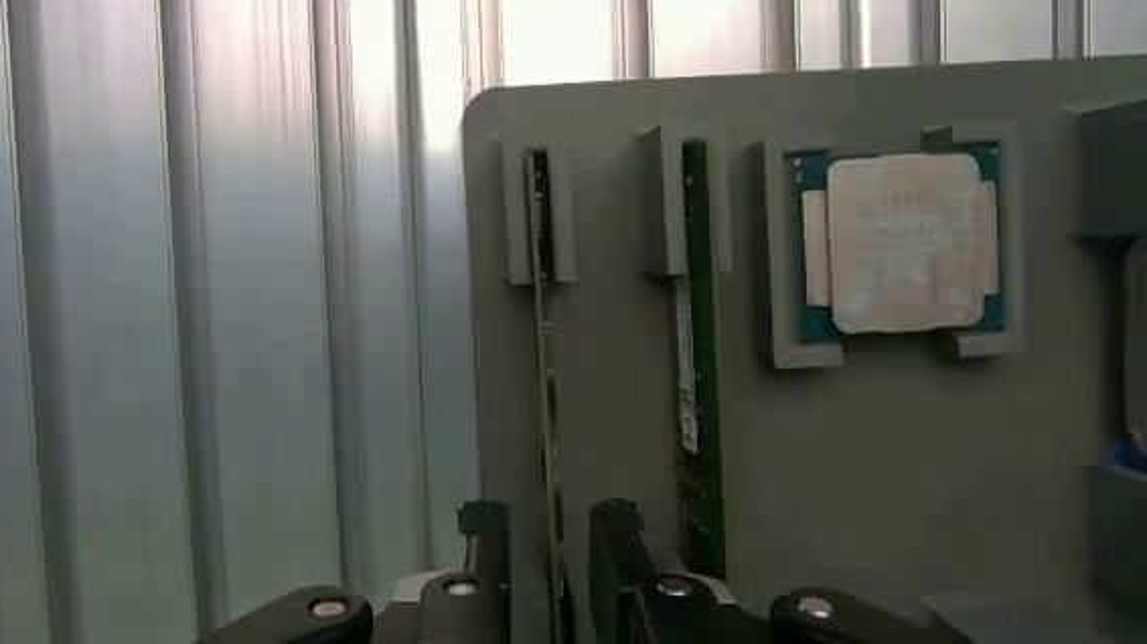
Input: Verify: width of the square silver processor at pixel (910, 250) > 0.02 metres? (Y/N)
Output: Y
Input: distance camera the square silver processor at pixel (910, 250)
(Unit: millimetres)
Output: approximately 194 millimetres
